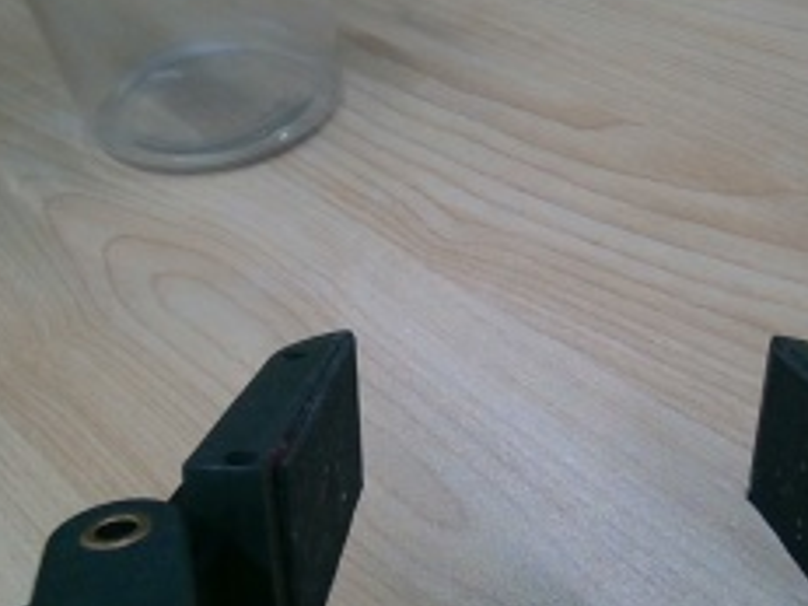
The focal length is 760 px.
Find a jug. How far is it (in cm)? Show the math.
Pixel: (190, 26)
Opposite edges: (57, 57), (334, 57)
Size in pixels = 334 - 57 = 277 px
Actual size ≈ 7.0 cm
Distance from the camera = focal length × actual size / size in pixels = 760 × 7.0 / 277 = 19.2 cm
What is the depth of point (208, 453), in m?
0.071
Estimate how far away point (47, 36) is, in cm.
19.2
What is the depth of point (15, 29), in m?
0.273
